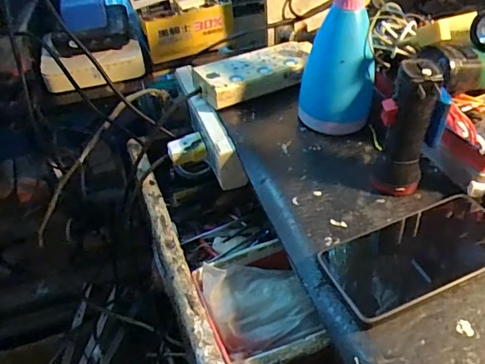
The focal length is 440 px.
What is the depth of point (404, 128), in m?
0.386
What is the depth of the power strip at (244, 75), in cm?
58.7
